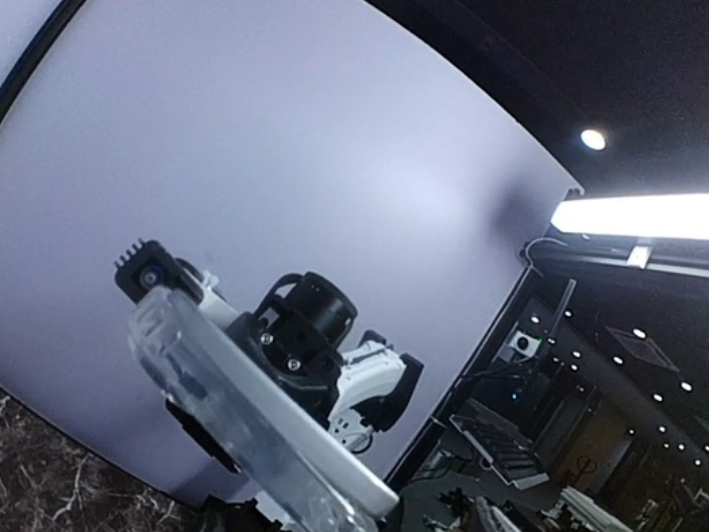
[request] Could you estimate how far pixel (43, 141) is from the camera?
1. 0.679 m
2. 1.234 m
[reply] 1
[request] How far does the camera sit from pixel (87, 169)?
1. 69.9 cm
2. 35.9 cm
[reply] 1
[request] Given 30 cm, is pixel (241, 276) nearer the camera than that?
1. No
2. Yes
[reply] 1
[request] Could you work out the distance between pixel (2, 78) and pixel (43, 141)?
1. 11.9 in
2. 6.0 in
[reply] 2
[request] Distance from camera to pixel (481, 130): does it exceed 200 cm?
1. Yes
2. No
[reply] 2
